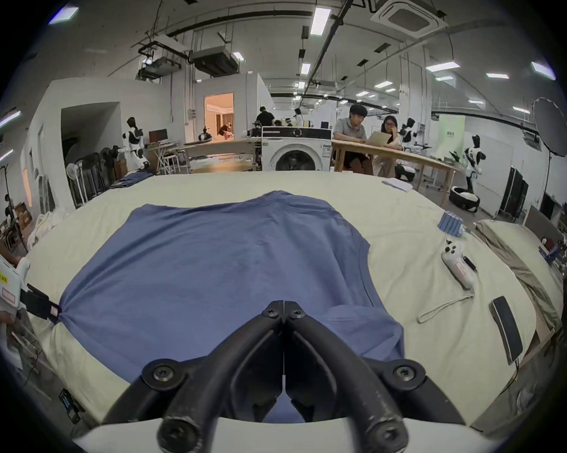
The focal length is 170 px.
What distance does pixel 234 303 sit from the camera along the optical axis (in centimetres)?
22.9

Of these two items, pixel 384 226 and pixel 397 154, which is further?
pixel 397 154

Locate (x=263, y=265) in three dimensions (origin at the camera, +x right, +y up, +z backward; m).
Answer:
(-0.035, -0.070, -0.300)

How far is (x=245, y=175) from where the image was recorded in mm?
899

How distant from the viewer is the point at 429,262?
0.297 meters

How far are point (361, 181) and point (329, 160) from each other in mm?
649

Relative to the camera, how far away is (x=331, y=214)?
1.458 ft

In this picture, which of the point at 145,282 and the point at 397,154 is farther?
the point at 397,154

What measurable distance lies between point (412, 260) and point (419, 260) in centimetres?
2.2

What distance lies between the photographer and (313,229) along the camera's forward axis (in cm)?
38.4

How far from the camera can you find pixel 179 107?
167.97 inches

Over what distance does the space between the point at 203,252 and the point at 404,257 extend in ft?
1.384

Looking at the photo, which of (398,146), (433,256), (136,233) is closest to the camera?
(433,256)

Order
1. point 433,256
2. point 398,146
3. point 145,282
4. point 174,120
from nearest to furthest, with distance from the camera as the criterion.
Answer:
1. point 145,282
2. point 433,256
3. point 398,146
4. point 174,120

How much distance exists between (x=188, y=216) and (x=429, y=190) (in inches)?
180.43

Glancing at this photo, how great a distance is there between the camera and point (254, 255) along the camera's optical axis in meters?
0.323

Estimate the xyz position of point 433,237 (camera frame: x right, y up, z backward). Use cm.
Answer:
(43.6, -3.2, -38.2)

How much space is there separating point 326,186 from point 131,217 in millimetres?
745

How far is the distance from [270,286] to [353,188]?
2.001 feet

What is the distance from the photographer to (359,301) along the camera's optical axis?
0.233 meters

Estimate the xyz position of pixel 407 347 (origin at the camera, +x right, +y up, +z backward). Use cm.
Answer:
(16.6, -16.3, -15.6)

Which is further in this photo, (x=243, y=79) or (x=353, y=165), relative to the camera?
(x=243, y=79)

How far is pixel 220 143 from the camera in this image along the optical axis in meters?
1.382
